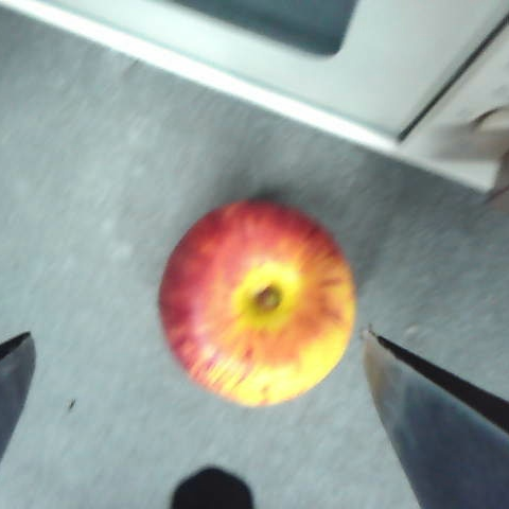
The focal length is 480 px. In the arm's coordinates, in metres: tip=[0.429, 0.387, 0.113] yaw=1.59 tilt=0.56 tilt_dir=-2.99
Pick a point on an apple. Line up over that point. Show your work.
Apple: pixel (258, 302)
Spot straight below the gripper: (210, 344)
Gap right in the image ≈ 0.016 m
Gap up in the image ≈ 0.015 m
Image right, in the arm's axes = (cos(yaw), sin(yaw)) = (cos(1.59), sin(1.59)) = (-0.019, 1.000)
Image up, in the arm's axes = (-sin(yaw), cos(yaw)) = (-1.000, -0.019)
Move = gap right × image right + gap up × image up = 0.016 × (-0.019, 1.000) + 0.015 × (-1.000, -0.019) = (-0.015, 0.016) m
New position = tip + move = (0.429, 0.387) + (-0.015, 0.016) = (0.414, 0.403) m
Length of the move = √((-0.015)² + 0.016²) = 0.022 m
Lined up before the move (within 0.02 m)? 0.022 ≥ 0.02, so no
